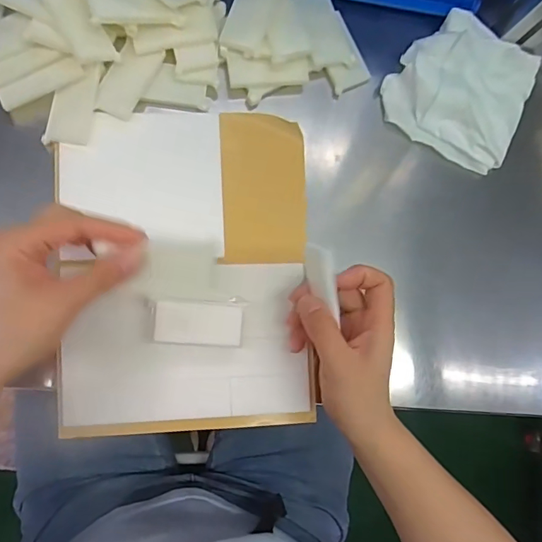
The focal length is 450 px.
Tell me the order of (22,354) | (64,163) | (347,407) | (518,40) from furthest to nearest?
(518,40)
(64,163)
(347,407)
(22,354)

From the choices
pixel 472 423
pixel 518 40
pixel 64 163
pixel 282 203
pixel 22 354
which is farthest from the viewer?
pixel 472 423

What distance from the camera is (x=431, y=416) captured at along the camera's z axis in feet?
5.09

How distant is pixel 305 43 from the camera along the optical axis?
0.43 m

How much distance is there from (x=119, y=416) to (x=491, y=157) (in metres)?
0.42

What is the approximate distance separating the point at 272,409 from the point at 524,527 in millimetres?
1091

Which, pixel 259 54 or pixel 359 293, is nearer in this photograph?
pixel 359 293

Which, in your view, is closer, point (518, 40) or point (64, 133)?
point (64, 133)

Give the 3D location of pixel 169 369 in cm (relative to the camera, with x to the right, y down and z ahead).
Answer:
(-8.9, 8.6, 38.6)

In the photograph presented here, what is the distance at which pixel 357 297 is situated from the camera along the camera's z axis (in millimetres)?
371

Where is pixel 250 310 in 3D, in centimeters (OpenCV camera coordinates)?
(-1.9, 3.6, 40.4)

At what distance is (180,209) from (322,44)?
0.655 feet

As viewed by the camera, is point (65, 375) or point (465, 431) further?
point (465, 431)

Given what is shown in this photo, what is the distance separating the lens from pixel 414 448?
0.35 metres

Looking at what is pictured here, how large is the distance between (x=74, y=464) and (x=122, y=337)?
0.767 feet

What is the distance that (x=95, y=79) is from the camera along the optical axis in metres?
0.38

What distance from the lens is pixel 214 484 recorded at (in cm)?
50.5

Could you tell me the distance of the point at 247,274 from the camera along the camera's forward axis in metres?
0.40

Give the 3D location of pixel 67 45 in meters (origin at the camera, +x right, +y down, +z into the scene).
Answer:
(-0.165, -0.181, 0.367)

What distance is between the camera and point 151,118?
397 mm

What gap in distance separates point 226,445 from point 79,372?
0.28 m

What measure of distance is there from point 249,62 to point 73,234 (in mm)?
242

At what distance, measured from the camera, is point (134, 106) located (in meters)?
0.39
